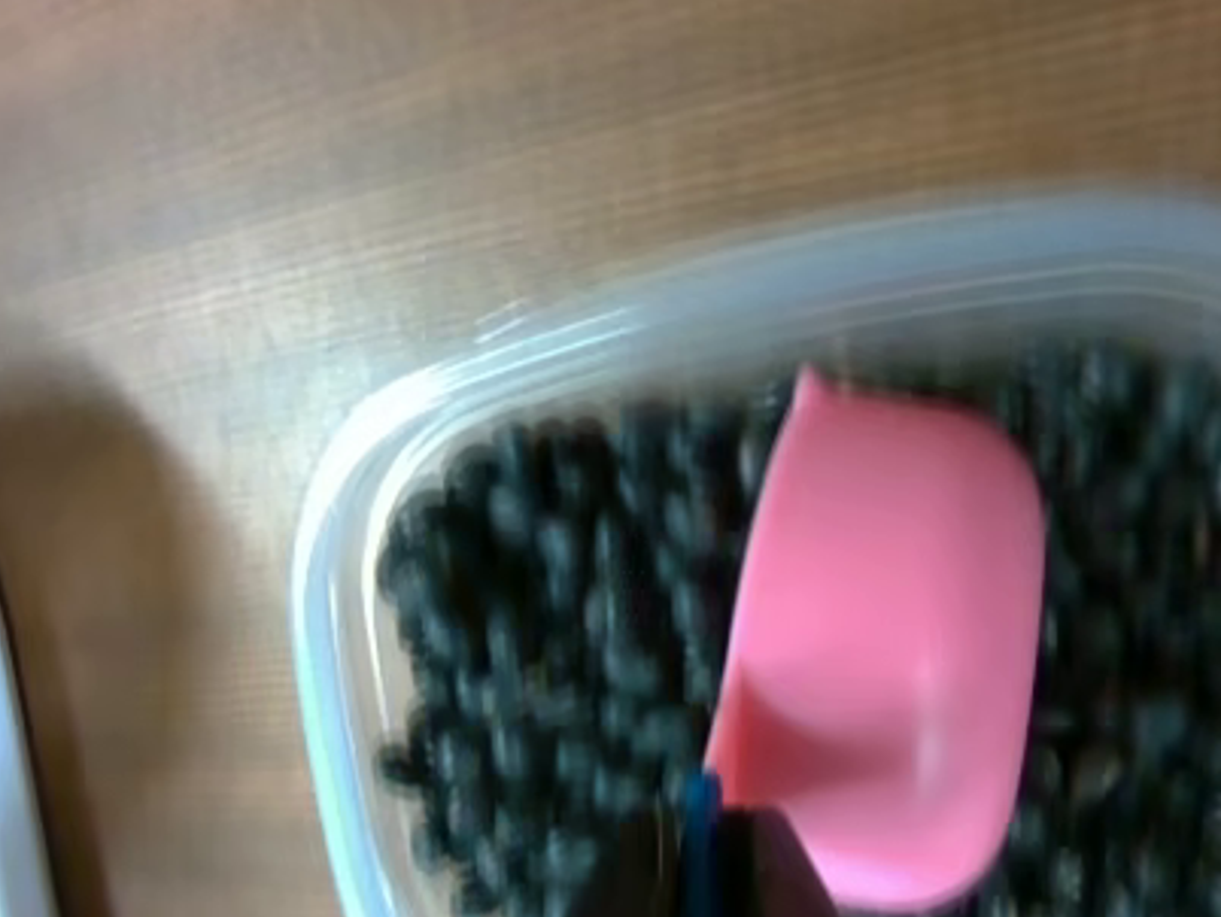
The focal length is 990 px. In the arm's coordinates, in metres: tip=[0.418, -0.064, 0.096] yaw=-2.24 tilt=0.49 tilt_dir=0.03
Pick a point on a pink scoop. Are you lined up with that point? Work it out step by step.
Pink scoop: at (870, 727)
Going straight down, the gripper lands at: (705, 854)
Error right in the picture ≈ 0.010 m
Error up in the picture ≈ 0.004 m
Picture right, in the arm's axes = (cos(yaw), sin(yaw)) = (cos(-2.24), sin(-2.24)) = (-0.620, -0.784)
Picture up, in the arm's axes = (-sin(yaw), cos(yaw)) = (0.784, -0.620)
Move = error right × picture right + error up × picture up = 0.010 × (-0.620, -0.784) + 0.004 × (0.784, -0.620) = (-0.003, -0.010) m
Goal = tip + move = (0.418, -0.064) + (-0.003, -0.010) = (0.415, -0.074) m
Distance to move = √((-0.003)² + (-0.010)²) = 0.010 m
Lined up (within 0.02 m)? 0.010 < 0.02, so yes
